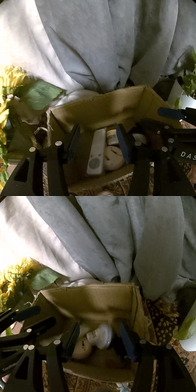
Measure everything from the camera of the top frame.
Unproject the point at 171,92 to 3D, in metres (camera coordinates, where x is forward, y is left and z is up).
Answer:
(0.278, -0.283, 0.026)

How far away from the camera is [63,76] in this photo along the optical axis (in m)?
0.267

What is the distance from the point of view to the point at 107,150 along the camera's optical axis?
0.672 ft

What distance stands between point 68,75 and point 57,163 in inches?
10.96

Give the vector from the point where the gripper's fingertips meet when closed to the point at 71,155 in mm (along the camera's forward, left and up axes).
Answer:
(-59, 24, -12)

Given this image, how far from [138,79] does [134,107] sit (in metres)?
0.092

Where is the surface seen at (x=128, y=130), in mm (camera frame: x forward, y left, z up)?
(270, -99, -104)

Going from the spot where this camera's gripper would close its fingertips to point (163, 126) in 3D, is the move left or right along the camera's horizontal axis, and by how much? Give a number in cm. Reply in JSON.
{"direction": "right", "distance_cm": 8.6}

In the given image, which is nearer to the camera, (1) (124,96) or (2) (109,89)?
(1) (124,96)

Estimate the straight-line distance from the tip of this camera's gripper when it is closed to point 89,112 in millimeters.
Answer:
76

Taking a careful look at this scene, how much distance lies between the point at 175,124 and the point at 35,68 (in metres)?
0.327

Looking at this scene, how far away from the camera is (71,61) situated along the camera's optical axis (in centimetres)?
25.3

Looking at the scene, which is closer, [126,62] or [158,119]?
[158,119]

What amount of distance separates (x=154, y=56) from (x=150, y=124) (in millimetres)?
172

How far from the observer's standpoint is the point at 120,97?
0.205 meters

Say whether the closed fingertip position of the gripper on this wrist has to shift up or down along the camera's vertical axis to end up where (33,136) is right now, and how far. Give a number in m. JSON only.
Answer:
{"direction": "down", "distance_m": 0.050}

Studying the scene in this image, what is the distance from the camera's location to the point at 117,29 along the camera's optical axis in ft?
0.498

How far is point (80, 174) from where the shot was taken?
0.180 meters

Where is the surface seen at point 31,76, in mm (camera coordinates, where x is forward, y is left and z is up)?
(176, 158, 52)

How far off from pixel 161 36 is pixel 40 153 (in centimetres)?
28.2

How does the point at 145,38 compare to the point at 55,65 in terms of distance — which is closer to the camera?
the point at 145,38

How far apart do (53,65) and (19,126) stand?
6.89 inches

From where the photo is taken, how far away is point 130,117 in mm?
297

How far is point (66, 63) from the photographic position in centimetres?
25.6

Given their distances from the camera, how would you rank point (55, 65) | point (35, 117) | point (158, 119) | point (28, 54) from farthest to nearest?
point (35, 117)
point (55, 65)
point (158, 119)
point (28, 54)

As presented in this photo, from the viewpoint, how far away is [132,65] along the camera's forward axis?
0.256 meters

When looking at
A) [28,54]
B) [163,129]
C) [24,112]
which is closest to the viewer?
[163,129]
